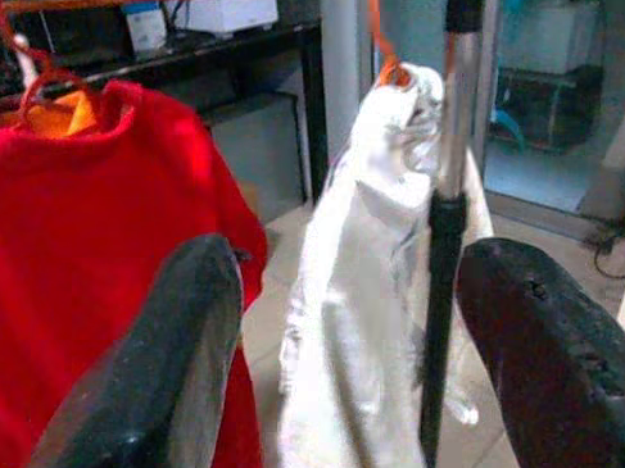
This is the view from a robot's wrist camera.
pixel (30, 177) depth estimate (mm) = 380
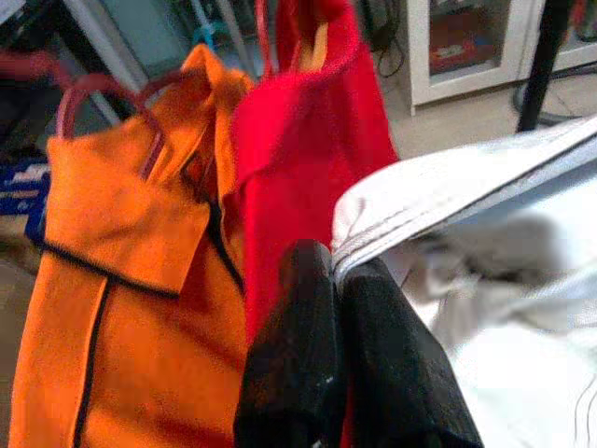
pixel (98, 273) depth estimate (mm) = 176
